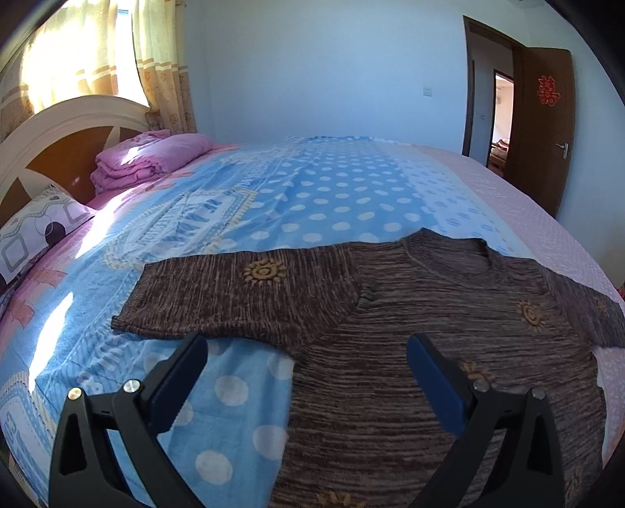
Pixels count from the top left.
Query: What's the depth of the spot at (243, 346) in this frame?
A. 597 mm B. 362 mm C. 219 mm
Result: C. 219 mm
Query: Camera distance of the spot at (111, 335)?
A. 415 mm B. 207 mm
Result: B. 207 mm
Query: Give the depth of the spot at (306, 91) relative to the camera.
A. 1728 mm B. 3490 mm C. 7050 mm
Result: A. 1728 mm
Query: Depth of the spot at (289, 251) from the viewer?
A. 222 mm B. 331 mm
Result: B. 331 mm
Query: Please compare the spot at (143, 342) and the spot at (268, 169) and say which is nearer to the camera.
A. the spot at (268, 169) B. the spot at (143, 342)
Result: B. the spot at (143, 342)
